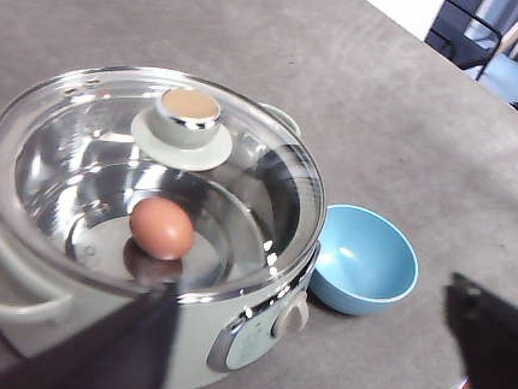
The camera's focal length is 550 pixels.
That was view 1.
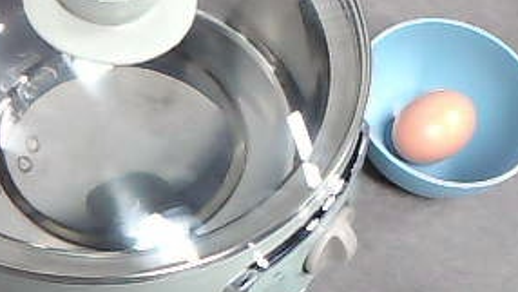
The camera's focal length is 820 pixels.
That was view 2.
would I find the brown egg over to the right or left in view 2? right
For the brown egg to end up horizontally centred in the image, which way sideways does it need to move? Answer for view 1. right
